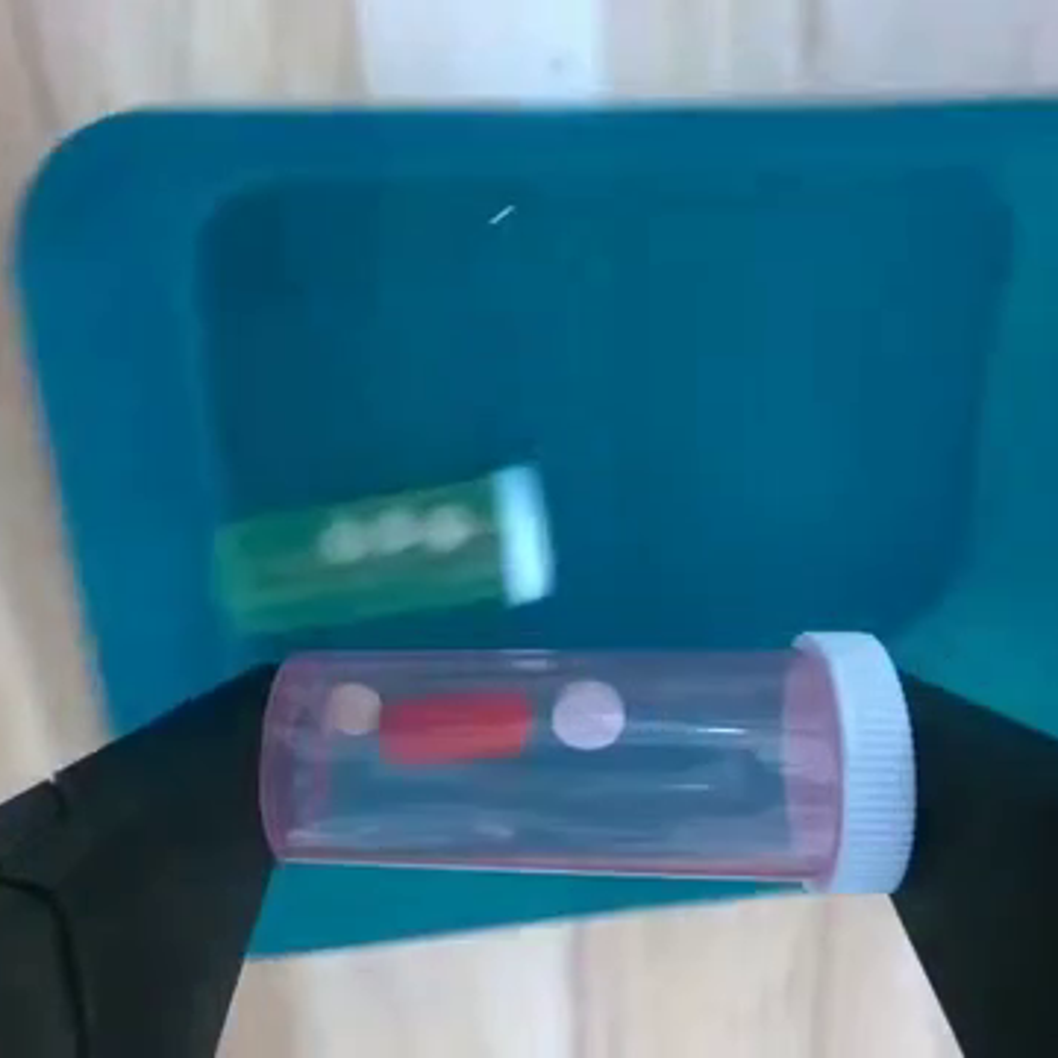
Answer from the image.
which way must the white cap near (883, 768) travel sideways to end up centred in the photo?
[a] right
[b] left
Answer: [b] left
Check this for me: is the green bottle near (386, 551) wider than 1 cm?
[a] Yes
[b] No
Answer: [a] Yes
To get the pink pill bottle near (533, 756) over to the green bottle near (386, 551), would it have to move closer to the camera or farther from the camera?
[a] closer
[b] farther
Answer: [b] farther
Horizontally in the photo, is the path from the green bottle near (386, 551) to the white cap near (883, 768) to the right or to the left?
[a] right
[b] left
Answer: [a] right
